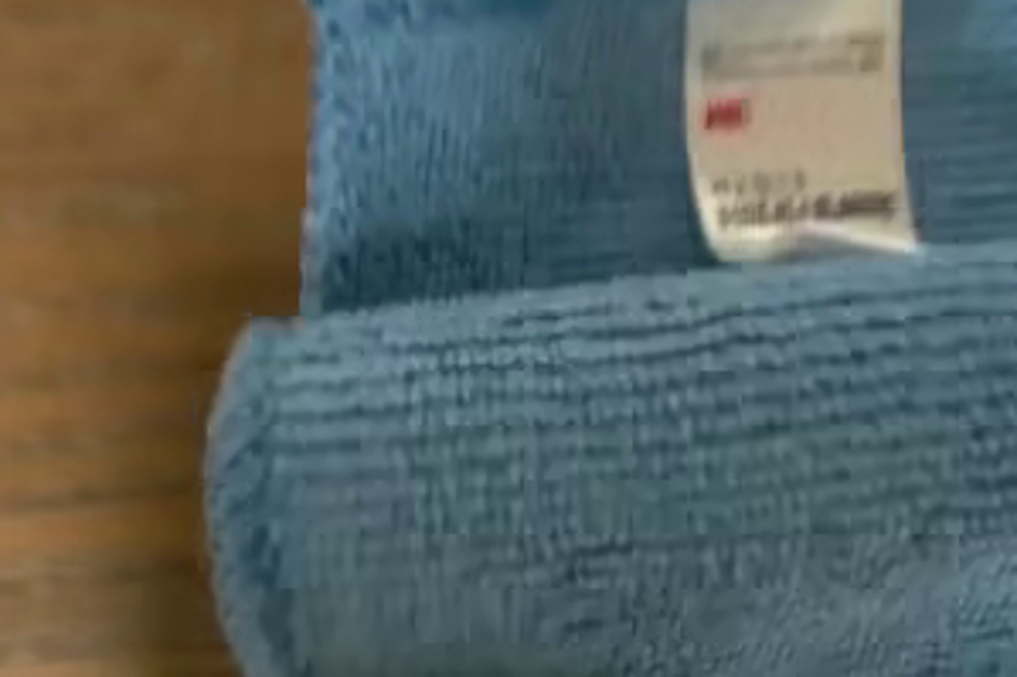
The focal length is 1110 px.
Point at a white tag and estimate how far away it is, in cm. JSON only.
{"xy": [801, 110], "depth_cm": 9.5}
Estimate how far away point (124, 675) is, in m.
0.096
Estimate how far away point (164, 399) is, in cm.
9.7
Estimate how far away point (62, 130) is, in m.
0.097
